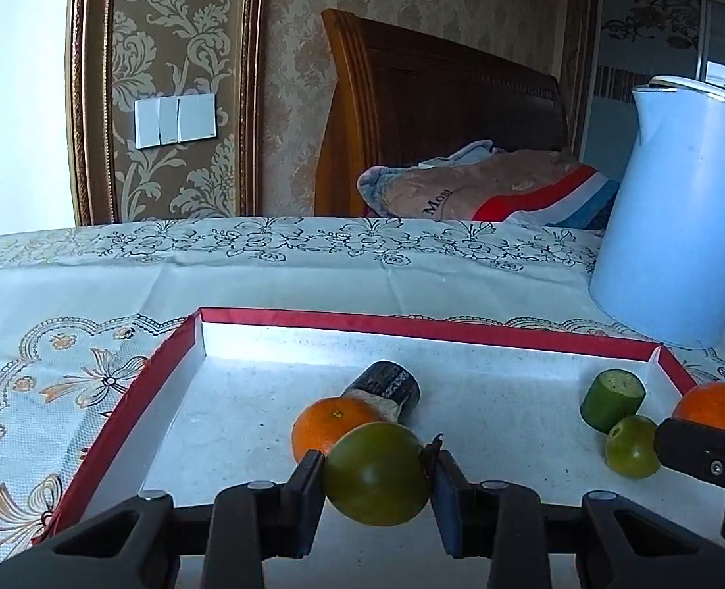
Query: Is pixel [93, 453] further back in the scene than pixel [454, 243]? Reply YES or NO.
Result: NO
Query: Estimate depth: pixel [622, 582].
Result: Around 5.4 cm.
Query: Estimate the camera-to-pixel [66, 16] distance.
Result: 60.0 cm, roughly.
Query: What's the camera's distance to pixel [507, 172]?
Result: 139.2 cm from the camera.
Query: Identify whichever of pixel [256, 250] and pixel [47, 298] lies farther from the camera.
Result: pixel [256, 250]
